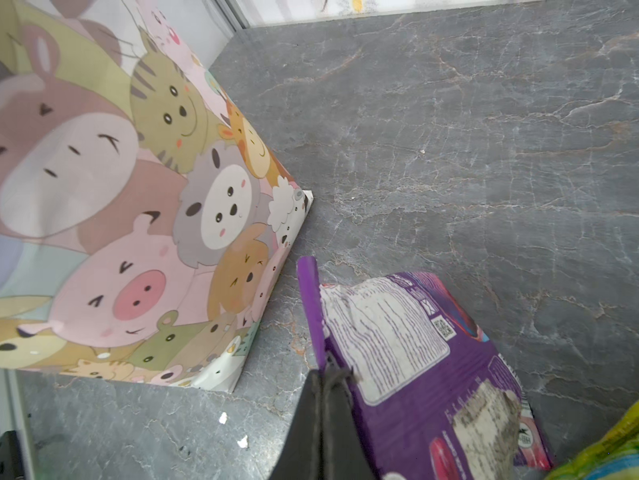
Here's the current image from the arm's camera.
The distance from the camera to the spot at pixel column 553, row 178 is 21cm.
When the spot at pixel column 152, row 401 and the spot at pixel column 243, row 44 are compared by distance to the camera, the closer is the spot at pixel column 152, row 401.
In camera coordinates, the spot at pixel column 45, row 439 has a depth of 35cm.
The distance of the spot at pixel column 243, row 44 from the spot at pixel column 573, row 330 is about 65cm.
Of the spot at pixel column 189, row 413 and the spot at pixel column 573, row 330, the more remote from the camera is the spot at pixel column 189, row 413.
